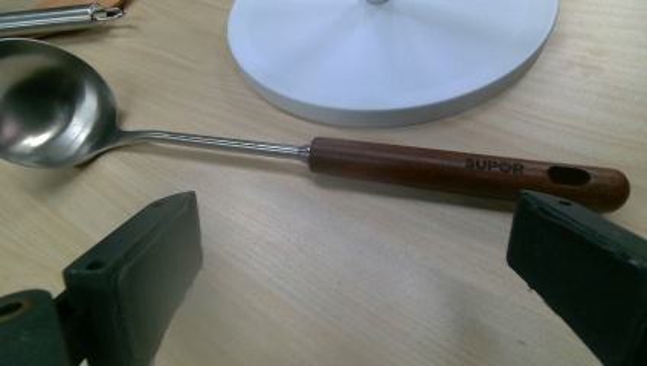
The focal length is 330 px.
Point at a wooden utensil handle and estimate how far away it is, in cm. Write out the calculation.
Location: (464, 173)
Endpoints: (310, 153), (627, 193)
Span in pixels = √((627 - 310)² + (193 - 153)²) = 320 px
Physical span ≈ 12.3 cm
Distance = focal length × physical span / span in pixels = 330 × 12.3 / 320 = 12.7 cm
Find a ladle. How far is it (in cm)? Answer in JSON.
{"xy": [60, 128], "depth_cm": 18.3}
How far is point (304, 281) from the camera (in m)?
0.137
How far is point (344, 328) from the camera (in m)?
0.126
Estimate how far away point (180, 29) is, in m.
0.254
